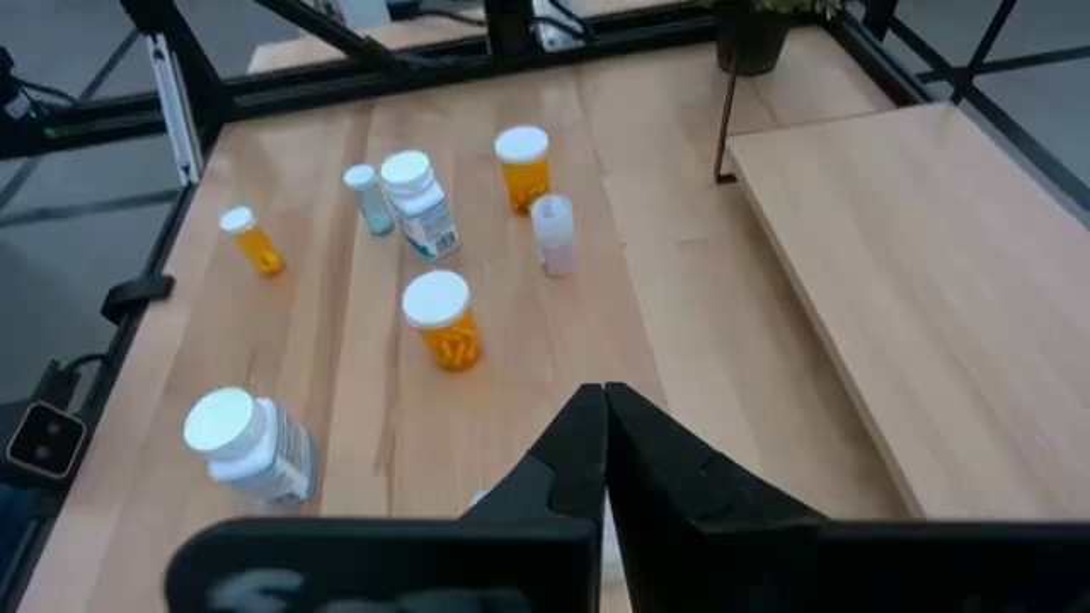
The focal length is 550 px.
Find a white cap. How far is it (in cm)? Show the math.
Location: (436, 292)
Endpoints: (402, 299), (469, 299)
Size in pixels = 469 − 402 = 67 px
Actual size ≈ 4.5 cm
Depth = focal length × actual size / size in pixels = 550 × 4.5 / 67 = 36.9 cm
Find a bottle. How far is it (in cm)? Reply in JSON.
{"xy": [247, 436], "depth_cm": 30.5}
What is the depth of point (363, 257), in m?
0.488
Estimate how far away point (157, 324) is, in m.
0.467
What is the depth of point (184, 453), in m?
0.388
